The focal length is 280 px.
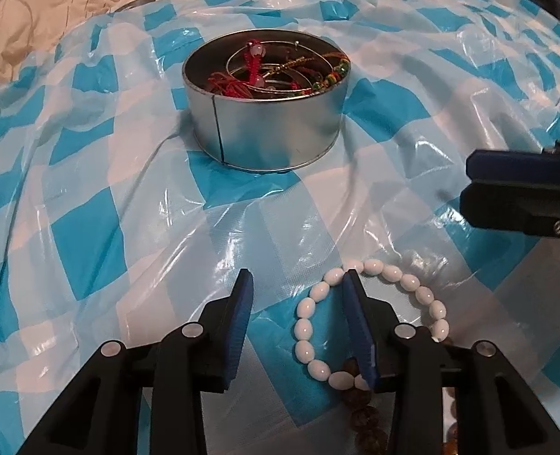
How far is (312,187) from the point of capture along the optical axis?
146mm

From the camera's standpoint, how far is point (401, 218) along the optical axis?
0.433ft

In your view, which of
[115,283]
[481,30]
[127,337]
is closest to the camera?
[127,337]

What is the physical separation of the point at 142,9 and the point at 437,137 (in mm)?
521

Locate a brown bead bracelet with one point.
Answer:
(366, 425)

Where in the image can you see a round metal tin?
[264, 129]

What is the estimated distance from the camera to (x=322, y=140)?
153 mm

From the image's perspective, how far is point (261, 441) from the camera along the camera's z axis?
8.7 centimetres

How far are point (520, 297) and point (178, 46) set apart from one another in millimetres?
356

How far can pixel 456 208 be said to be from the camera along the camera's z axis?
128 millimetres

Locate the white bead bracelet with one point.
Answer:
[310,320]

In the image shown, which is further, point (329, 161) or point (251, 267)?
point (329, 161)

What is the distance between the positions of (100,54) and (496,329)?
0.412 meters

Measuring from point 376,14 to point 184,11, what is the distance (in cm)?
30.1

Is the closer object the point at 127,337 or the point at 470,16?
the point at 127,337

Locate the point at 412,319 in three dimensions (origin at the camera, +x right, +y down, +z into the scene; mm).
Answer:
(60, 43, 114)

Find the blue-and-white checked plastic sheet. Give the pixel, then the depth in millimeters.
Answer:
(83, 229), 140 millimeters

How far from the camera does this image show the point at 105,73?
22.2 centimetres

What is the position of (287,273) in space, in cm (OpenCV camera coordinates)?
(0.3, 2.0, 12.4)

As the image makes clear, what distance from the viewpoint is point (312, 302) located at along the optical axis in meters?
0.116

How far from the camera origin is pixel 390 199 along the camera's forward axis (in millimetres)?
137
